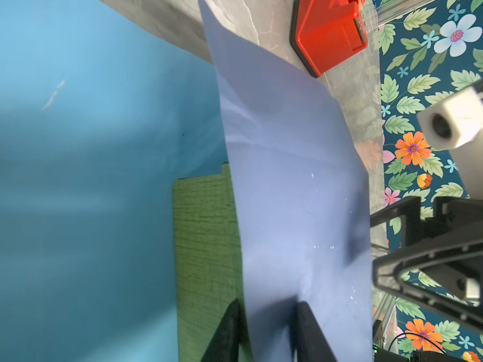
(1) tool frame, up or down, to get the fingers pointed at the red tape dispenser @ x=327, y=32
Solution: Up
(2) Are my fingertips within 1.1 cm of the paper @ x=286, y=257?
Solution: No
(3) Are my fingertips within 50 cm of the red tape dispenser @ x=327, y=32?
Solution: Yes
